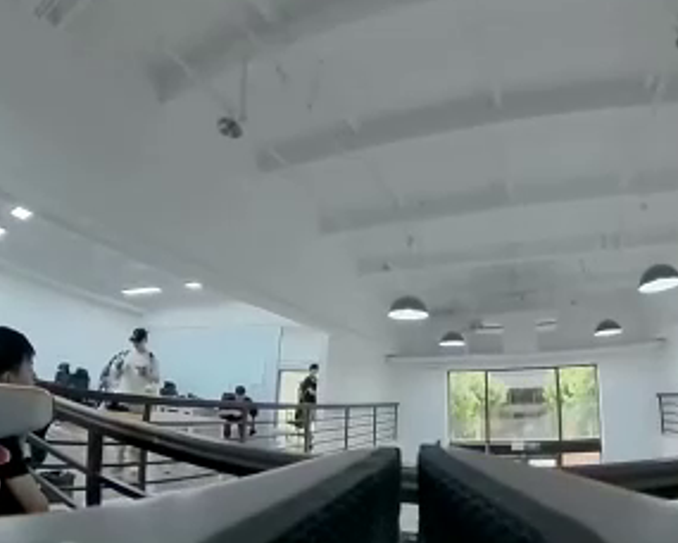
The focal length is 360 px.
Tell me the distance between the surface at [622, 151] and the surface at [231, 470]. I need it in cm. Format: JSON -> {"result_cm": 497.3}
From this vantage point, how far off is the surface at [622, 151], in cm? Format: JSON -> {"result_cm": 346.7}
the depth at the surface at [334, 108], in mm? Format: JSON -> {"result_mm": 3723}
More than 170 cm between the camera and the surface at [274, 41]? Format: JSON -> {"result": true}
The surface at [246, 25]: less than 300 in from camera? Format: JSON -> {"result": true}
